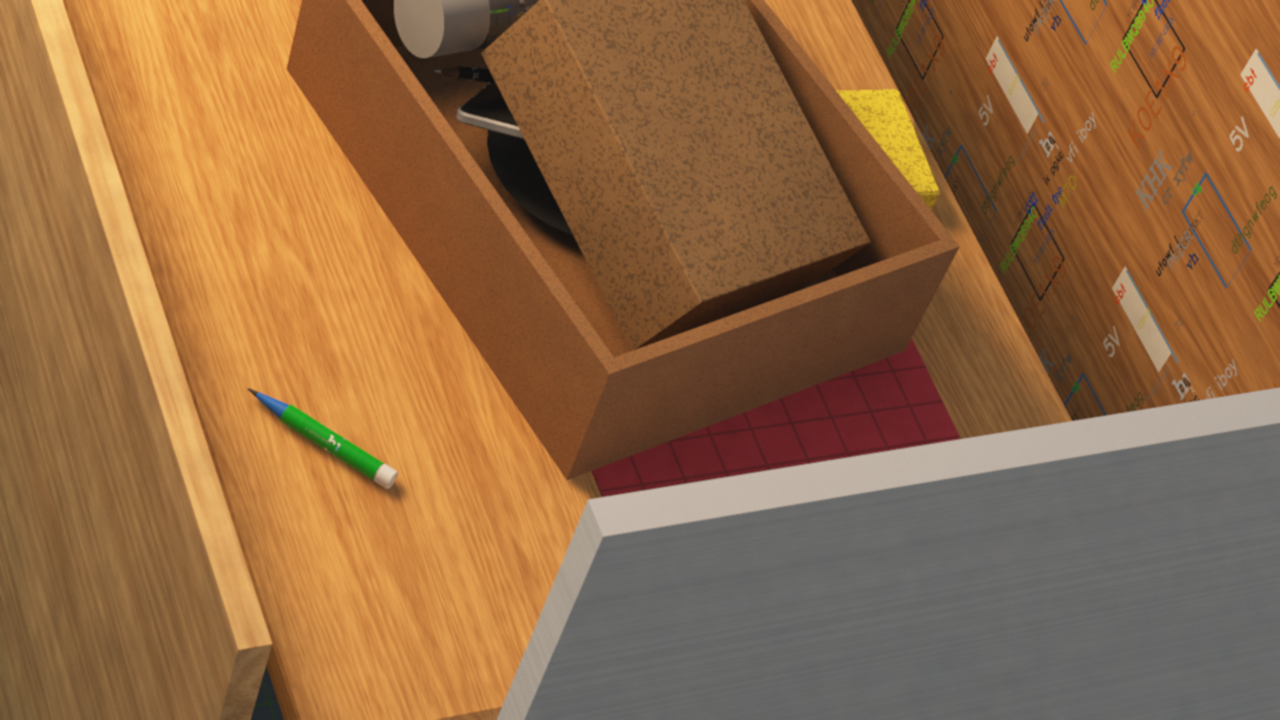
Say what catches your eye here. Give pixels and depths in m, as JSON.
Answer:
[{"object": "box", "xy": [674, 157], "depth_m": 1.945}]

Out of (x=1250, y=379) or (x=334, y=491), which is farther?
(x=1250, y=379)

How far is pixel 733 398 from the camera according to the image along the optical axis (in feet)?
6.478

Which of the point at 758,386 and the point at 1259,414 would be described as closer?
the point at 1259,414

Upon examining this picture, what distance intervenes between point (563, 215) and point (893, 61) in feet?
3.151

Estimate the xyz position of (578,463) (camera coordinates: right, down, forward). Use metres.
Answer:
(-0.041, 0.070, 1.916)

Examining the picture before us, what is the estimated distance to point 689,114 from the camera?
6.464 feet

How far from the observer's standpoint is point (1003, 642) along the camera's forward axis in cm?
149.2

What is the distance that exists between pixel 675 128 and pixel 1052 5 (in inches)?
31.60

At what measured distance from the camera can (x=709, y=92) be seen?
1991mm

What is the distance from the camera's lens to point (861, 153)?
2032 mm

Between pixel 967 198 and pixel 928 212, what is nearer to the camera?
pixel 928 212

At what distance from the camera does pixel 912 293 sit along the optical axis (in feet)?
6.577

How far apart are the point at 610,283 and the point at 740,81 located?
179 millimetres

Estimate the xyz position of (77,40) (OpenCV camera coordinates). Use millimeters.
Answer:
(-408, -232, 2061)

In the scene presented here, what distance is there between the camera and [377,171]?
2.022 meters

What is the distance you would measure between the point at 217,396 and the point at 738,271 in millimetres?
362

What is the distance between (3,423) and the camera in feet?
6.999
